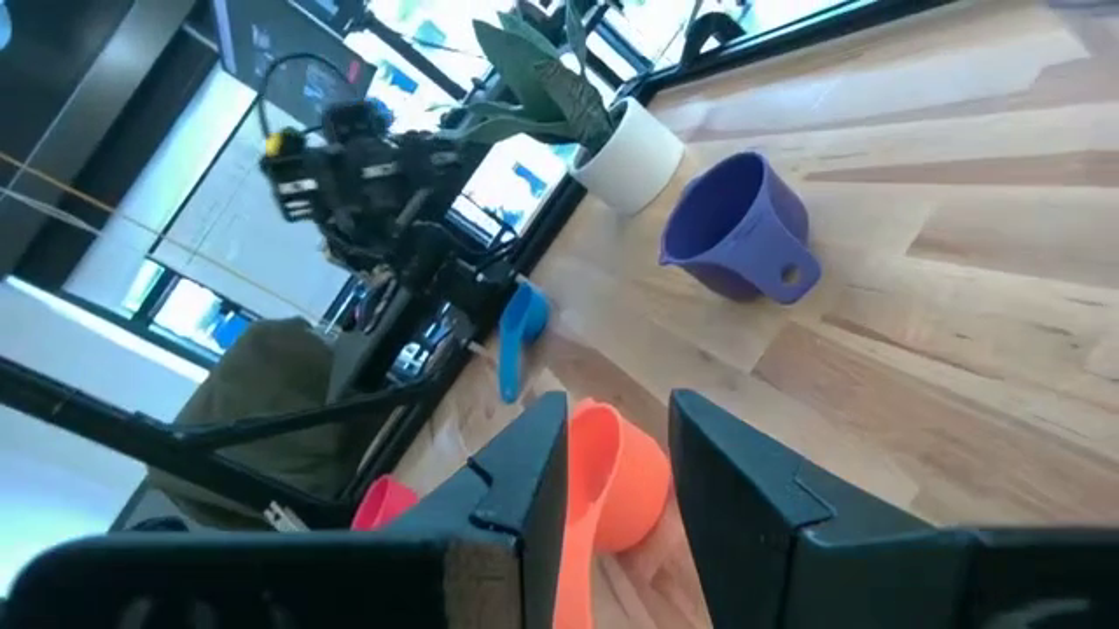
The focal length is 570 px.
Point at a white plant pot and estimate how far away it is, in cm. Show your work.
Position in the image: (623, 175)
Edges: (598, 198), (658, 121)
Span in pixels = √((658 − 598)² + (198 − 121)²) = 98 px
Actual span ≈ 9.6 cm
Depth = focal length × actual span / span in pixels = 570 × 9.6 / 98 = 55.8 cm
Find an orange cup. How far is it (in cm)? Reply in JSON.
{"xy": [619, 477], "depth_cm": 29.4}
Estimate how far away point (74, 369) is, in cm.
292.6
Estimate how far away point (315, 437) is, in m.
1.410
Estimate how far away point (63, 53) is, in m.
2.681
